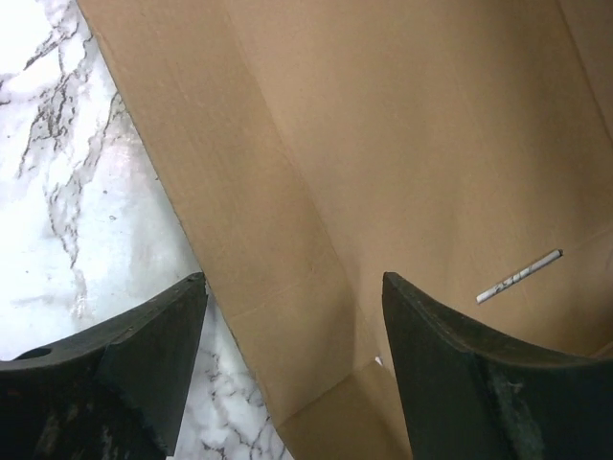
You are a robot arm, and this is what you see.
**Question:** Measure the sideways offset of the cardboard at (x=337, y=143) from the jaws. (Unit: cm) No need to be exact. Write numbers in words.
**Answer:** right by two centimetres

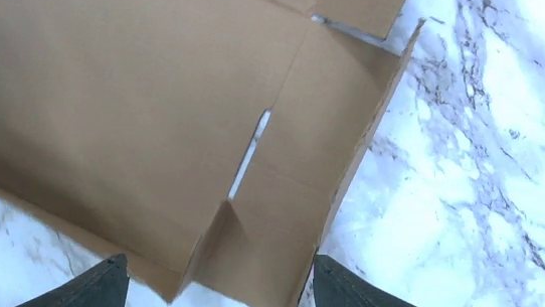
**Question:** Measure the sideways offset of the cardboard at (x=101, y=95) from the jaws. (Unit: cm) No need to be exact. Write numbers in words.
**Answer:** left by eight centimetres

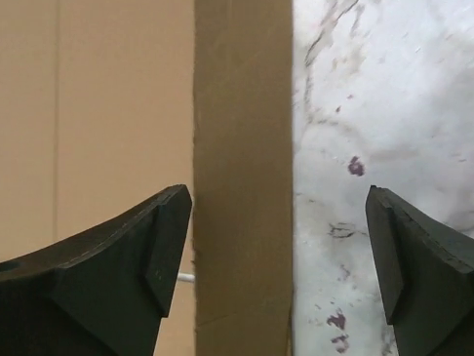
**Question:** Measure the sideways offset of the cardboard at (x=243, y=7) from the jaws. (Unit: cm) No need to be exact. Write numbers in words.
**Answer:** left by two centimetres

